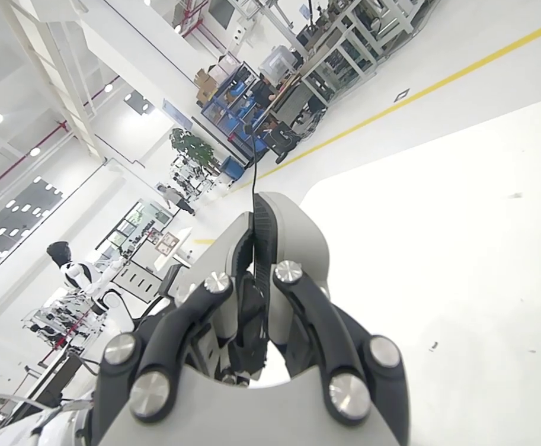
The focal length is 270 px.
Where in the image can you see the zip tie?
(255, 170)

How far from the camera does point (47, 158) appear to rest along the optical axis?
19.882 feet

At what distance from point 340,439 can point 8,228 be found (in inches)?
321.12

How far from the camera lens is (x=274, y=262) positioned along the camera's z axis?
11.7cm

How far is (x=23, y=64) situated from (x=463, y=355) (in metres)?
7.37

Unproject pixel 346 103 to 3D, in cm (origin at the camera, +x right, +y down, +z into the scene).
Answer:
(104.6, -167.7, 366.0)

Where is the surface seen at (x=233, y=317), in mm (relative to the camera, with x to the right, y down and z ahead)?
(-15, 36, 105)

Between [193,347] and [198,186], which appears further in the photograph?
[198,186]

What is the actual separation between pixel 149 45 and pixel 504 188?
5.62 meters

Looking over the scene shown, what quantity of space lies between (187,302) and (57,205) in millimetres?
8002

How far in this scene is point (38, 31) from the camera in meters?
3.90

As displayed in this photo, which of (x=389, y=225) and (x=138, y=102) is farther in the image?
(x=138, y=102)

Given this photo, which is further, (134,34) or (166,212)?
(166,212)

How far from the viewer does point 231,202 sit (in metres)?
4.89

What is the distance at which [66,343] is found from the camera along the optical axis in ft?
8.39

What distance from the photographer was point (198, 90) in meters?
4.71

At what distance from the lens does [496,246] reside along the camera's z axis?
0.995 feet

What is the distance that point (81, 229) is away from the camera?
6266mm
